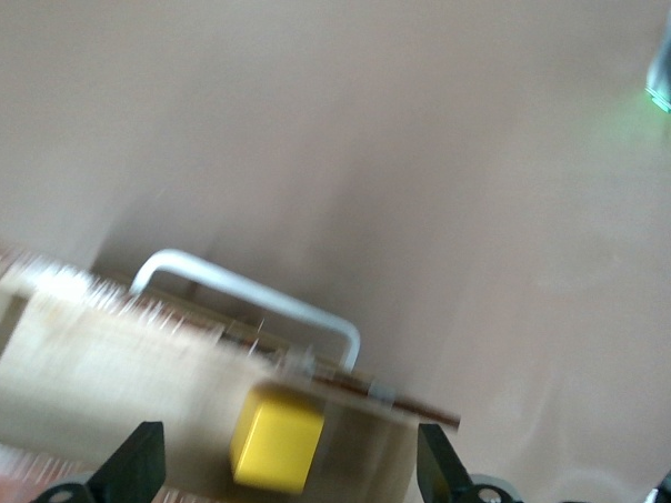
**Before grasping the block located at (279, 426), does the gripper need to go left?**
Yep

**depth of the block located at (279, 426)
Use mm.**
292 millimetres

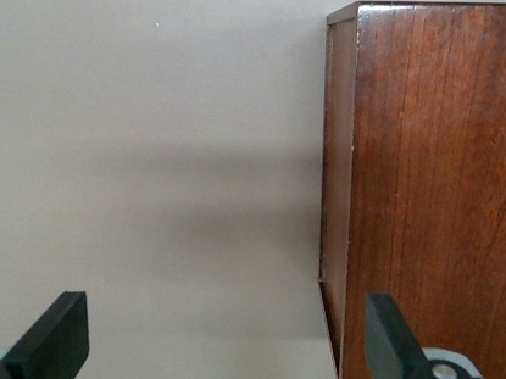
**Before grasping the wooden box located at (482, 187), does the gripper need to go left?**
Nope

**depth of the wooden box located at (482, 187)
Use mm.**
377 millimetres

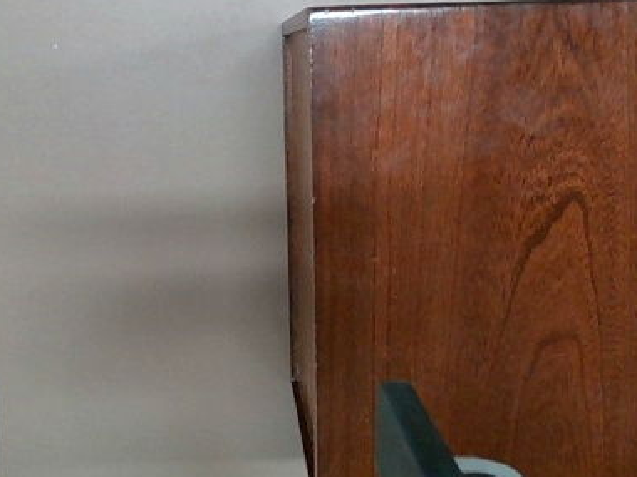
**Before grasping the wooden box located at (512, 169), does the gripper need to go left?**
Nope

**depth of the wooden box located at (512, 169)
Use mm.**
385 millimetres

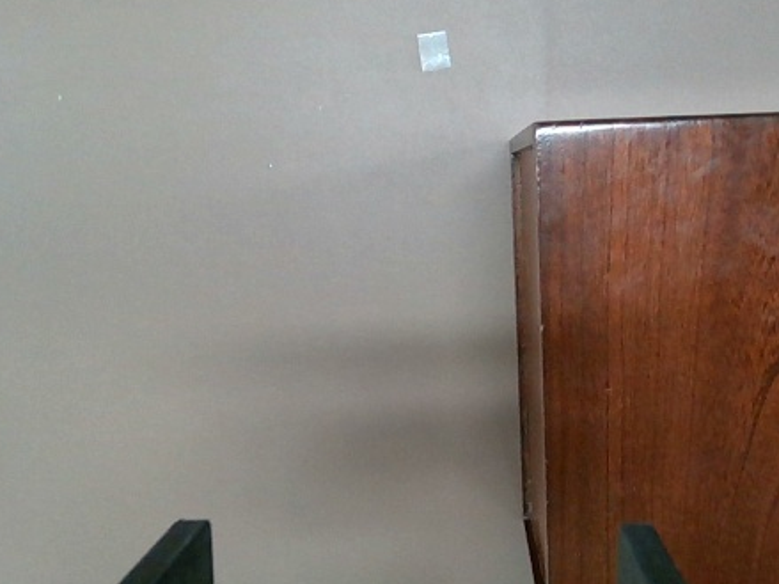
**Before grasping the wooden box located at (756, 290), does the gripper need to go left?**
Nope

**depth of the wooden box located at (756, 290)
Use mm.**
384 millimetres

